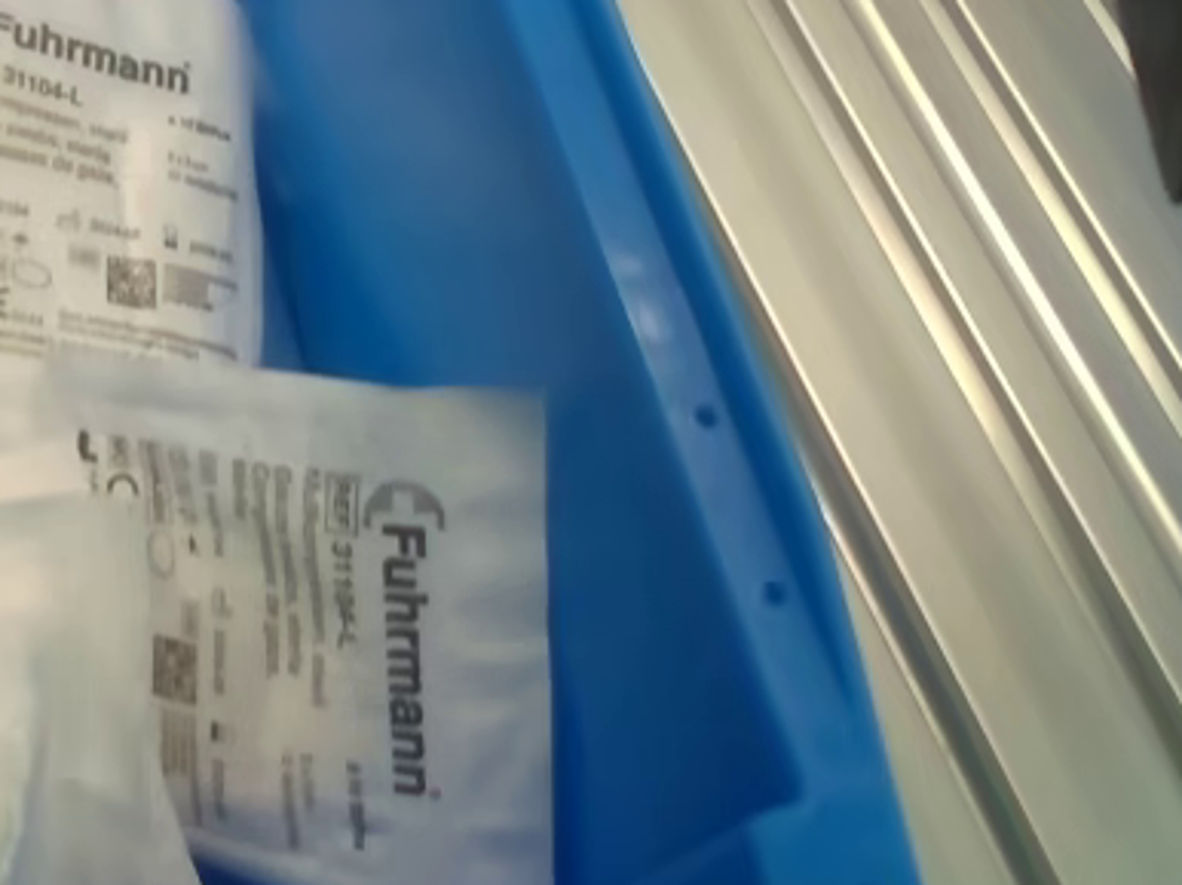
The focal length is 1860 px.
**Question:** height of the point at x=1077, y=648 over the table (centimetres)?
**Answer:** Its height is 0.0 cm.

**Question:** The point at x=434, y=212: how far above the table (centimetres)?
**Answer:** Its height is 8.0 cm.

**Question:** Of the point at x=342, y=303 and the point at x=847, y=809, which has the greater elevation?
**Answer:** The point at x=847, y=809 is higher.

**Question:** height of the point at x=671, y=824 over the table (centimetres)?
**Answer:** Its height is 9.1 cm.

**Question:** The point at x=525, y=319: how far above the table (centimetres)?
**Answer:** It's 9.7 cm up.

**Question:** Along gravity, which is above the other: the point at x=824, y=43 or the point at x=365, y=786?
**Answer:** It's the point at x=365, y=786.

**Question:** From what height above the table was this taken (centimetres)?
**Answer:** It's 29.4 cm up.

